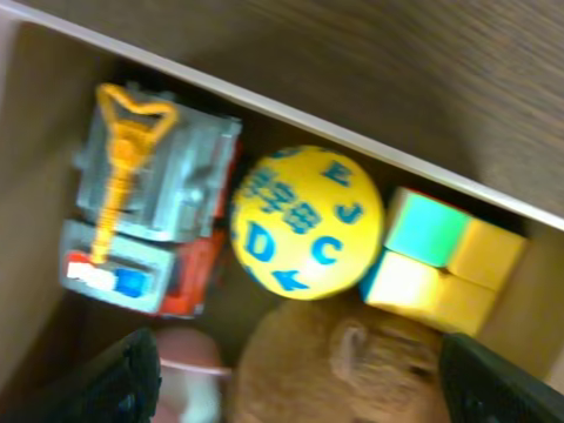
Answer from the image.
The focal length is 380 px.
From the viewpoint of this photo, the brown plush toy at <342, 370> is 141 mm away.
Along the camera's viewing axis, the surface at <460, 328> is 151 mm out.
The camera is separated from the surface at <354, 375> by 140 mm.
